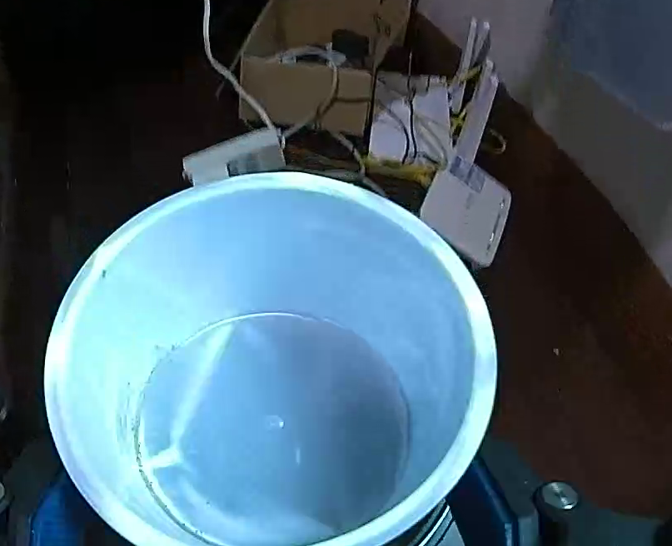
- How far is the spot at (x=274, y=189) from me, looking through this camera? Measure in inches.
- 4.5 in
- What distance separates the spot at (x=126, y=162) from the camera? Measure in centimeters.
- 70.3 cm
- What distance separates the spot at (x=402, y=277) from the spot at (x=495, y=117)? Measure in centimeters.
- 76.5 cm
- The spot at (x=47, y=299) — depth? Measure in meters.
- 0.553 m
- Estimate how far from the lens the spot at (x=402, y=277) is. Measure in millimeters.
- 113 mm
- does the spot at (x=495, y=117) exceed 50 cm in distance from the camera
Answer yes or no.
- yes
